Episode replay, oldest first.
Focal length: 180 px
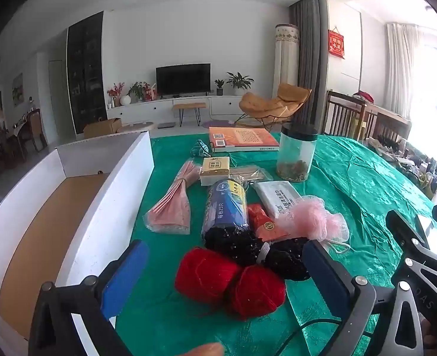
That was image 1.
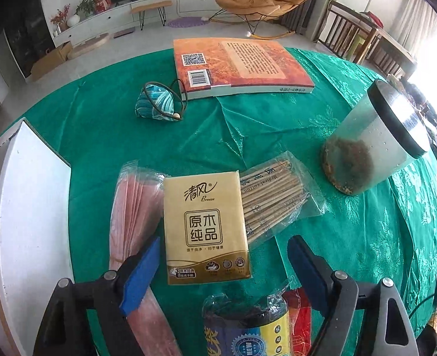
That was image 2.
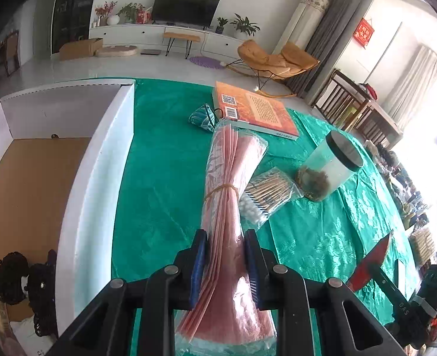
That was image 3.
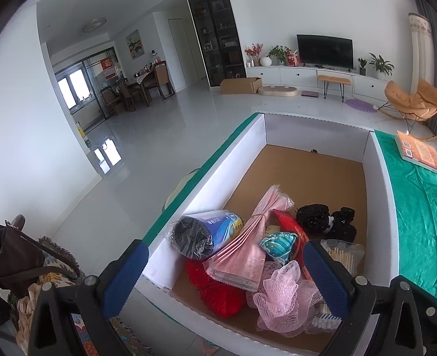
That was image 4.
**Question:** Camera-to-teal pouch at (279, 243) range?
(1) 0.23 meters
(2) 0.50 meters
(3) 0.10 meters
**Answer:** 1

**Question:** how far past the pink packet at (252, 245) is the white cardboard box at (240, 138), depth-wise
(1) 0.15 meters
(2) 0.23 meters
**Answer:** 1

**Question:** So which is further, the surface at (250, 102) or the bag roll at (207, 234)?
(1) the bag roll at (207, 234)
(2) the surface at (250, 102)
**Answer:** 2

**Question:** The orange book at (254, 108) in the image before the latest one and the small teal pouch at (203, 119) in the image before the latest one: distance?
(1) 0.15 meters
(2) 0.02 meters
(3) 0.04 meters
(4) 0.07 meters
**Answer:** 1

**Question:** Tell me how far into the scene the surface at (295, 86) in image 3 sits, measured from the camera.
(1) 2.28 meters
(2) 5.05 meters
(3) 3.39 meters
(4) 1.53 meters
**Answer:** 1

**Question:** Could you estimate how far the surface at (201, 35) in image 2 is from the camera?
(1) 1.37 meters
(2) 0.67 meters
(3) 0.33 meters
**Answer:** 1

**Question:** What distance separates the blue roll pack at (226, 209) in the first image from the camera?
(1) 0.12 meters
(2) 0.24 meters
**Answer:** 2

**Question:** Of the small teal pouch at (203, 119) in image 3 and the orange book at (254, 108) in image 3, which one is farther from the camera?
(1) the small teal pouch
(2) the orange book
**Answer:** 2

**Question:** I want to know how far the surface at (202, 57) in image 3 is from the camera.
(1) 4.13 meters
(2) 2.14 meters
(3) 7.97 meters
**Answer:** 2

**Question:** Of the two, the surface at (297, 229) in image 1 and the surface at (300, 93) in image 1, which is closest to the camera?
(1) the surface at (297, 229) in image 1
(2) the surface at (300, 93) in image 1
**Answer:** 1

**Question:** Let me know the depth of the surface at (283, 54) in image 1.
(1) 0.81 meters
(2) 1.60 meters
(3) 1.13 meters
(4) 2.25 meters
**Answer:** 4

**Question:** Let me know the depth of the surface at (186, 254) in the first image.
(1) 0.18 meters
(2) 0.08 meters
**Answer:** 1

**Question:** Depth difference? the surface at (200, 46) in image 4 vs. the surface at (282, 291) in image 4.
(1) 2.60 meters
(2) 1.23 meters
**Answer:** 1

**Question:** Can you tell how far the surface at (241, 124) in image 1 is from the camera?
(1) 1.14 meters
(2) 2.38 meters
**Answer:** 2

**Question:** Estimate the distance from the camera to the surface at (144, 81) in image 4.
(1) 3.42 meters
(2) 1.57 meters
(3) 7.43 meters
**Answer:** 1

